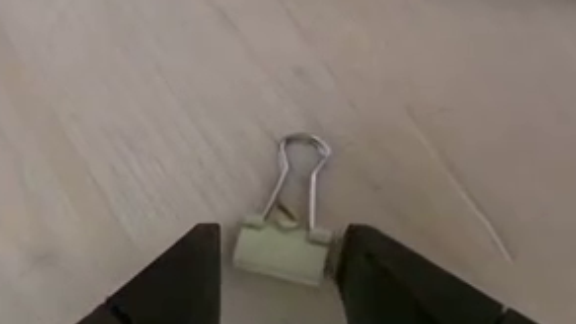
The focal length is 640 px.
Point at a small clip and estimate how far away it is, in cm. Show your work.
Pixel: (283, 249)
Edge pixels: (276, 275), (311, 135)
Size in the image = √((311 − 276)² + (275 − 135)²) = 144 px
Real size ≈ 2.3 cm
Distance = focal length × real size ÷ size in the image = 640 × 2.3 ÷ 144 = 10.2 cm
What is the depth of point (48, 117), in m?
0.106
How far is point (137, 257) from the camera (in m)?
0.103
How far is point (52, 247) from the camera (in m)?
0.105
